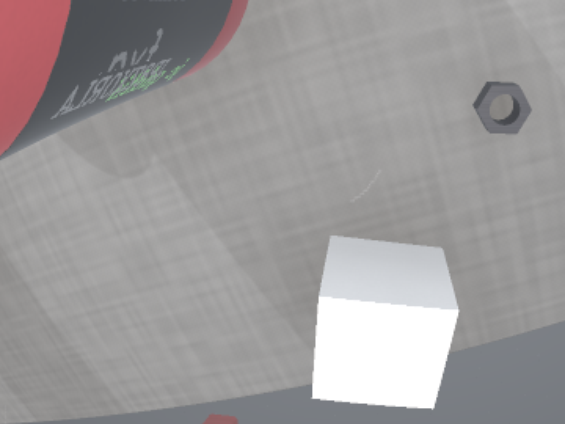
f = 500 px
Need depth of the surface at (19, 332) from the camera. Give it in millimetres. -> The surface at (19, 332) sits about 187 millimetres away.
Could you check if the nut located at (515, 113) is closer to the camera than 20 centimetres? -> Yes.
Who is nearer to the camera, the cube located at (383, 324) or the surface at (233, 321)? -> That would be the cube located at (383, 324).
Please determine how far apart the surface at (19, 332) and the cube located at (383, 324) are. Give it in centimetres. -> Somewhere around 15.6 centimetres.
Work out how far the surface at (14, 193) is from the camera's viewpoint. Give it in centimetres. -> 16.0 centimetres from the camera.
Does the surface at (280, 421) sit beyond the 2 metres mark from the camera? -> No.
